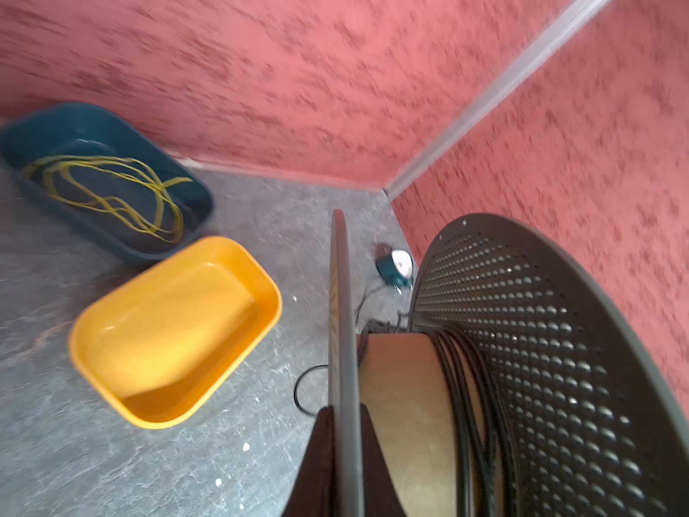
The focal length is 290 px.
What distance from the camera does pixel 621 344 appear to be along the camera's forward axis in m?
0.071

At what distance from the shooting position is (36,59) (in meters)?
0.361

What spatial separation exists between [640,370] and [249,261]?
0.472 m

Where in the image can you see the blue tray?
[110,117]

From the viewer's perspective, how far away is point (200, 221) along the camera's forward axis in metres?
0.503

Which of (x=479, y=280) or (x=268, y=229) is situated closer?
(x=479, y=280)

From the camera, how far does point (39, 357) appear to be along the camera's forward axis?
0.332m

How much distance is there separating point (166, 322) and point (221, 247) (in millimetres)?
130

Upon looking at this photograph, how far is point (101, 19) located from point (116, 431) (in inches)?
18.29

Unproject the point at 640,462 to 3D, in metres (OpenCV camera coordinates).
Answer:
(0.067, 0.043, 0.066)

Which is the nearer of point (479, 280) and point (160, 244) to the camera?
point (479, 280)

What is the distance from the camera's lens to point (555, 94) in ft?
2.188

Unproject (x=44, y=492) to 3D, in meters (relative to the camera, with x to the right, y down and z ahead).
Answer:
(-0.306, 0.222, 0.294)

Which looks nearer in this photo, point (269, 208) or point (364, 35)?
point (364, 35)

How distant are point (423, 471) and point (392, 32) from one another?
0.596 metres

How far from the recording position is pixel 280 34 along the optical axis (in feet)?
1.437

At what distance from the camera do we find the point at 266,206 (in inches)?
24.94

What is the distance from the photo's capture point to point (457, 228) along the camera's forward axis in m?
0.150
